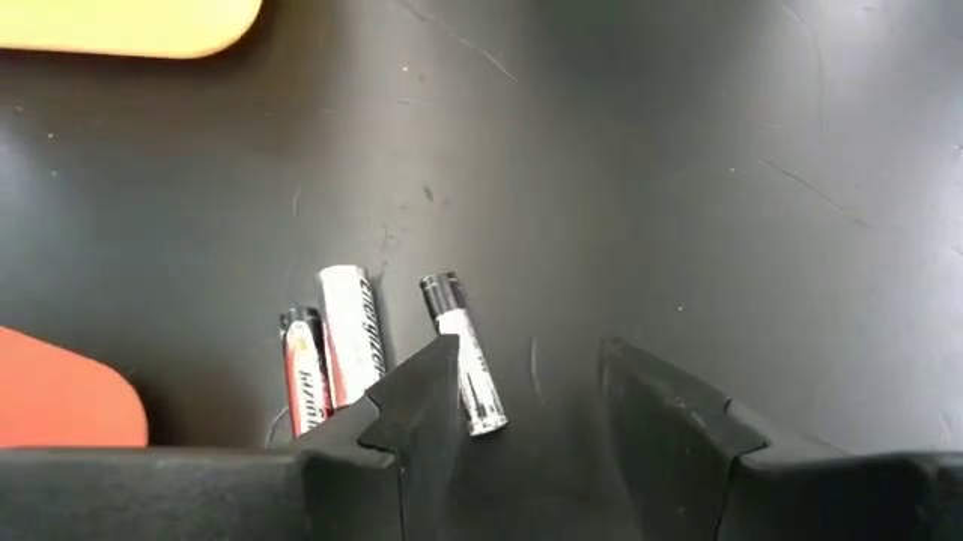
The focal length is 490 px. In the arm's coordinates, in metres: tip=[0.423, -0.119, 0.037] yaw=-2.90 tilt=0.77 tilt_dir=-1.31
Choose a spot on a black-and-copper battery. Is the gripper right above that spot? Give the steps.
Black-and-copper battery: at (443, 292)
Spot straight below the gripper: (523, 392)
Offset right in the picture ≈ -0.024 m
Offset up in the picture ≈ 0.029 m
Picture right, in the arm's axes = (cos(yaw), sin(yaw)) = (cos(-2.90), sin(-2.90)) = (-0.971, -0.239)
Picture up, in the arm's axes = (-sin(yaw), cos(yaw)) = (0.239, -0.971)
Move = offset right * picture right + offset up * picture up = -0.024 * (-0.971, -0.239) + 0.029 * (0.239, -0.971) = (0.030, -0.022) m
New position = tip + move = (0.423, -0.119) + (0.030, -0.022) = (0.453, -0.141) m
Distance to move = sqrt(0.030^2 + (-0.022)^2) = 0.037 m
Lined up (within 0.02 m)? 0.037 >= 0.02, so no
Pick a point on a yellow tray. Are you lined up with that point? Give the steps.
Yellow tray: at (169, 29)
Spot straight below the gripper: (523, 392)
Offset right in the picture ≈ -0.114 m
Offset up in the picture ≈ 0.111 m
Picture right, in the arm's axes = (cos(yaw), sin(yaw)) = (cos(-2.90), sin(-2.90)) = (-0.971, -0.239)
Picture up, in the arm's axes = (-sin(yaw), cos(yaw)) = (0.239, -0.971)
Move = offset right * picture right + offset up * picture up = -0.114 * (-0.971, -0.239) + 0.111 * (0.239, -0.971) = (0.137, -0.081) m
New position = tip + move = (0.423, -0.119) + (0.137, -0.081) = (0.560, -0.200) m
Distance to move = sqrt(0.137^2 + (-0.081)^2) = 0.159 m
Lined up (within 0.02 m)? 0.159 >= 0.02, so no
